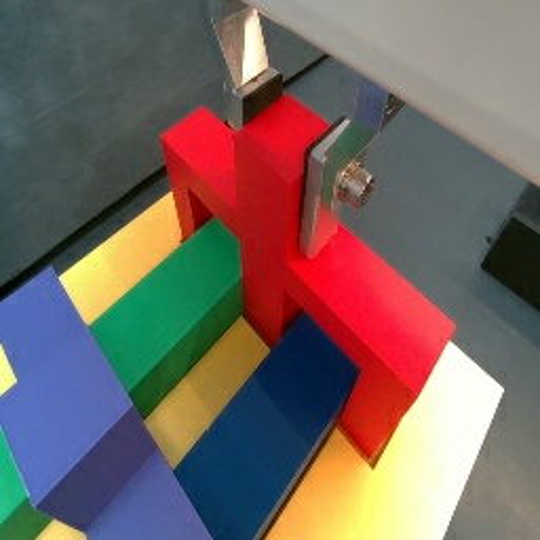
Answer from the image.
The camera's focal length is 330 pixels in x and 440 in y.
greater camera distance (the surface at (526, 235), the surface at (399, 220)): The surface at (399, 220).
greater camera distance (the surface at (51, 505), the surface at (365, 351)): The surface at (365, 351).
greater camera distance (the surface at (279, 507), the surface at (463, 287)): The surface at (463, 287).
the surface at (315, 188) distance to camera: 11.3 cm.
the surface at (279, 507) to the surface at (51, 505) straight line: 9.6 cm.
